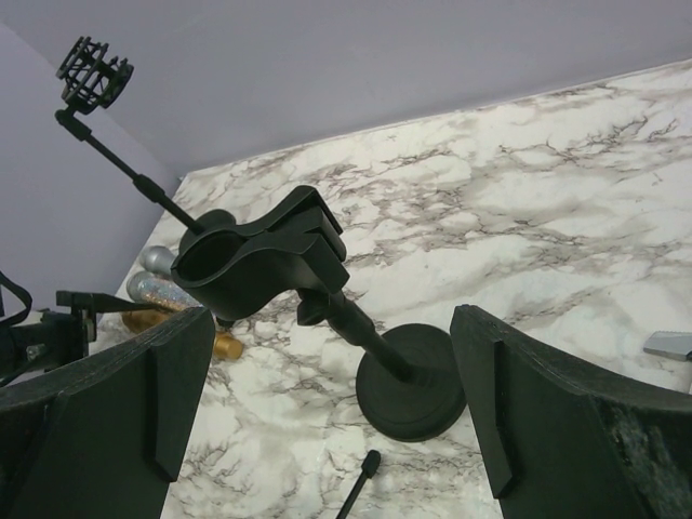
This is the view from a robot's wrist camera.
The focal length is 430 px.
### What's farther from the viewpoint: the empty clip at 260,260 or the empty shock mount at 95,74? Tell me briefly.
I'd go with the empty shock mount.

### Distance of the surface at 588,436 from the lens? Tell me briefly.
Looks like 0.067m.

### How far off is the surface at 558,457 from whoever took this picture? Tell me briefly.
Maybe 0.077m.

